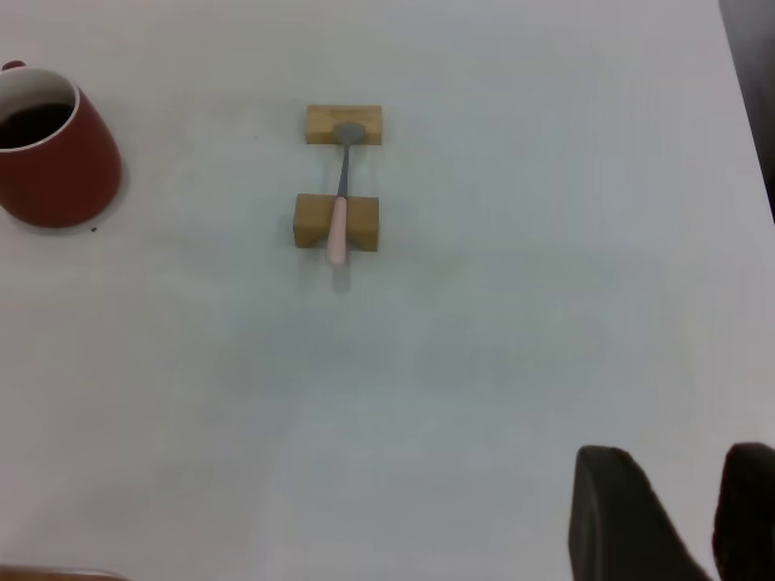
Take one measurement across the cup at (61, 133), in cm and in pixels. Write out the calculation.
Actual size ≈ 11.0 cm
Opposite edges: (61, 75), (61, 228)
Size in the image = 228 - 75 = 153 px
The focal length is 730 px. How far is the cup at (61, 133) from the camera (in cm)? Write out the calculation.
Depth = focal length * actual size / size in the image = 730 * 11.0 / 153 = 52.5 cm
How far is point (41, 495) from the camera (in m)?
0.460
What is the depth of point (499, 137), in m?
0.623
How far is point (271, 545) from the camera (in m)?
0.448
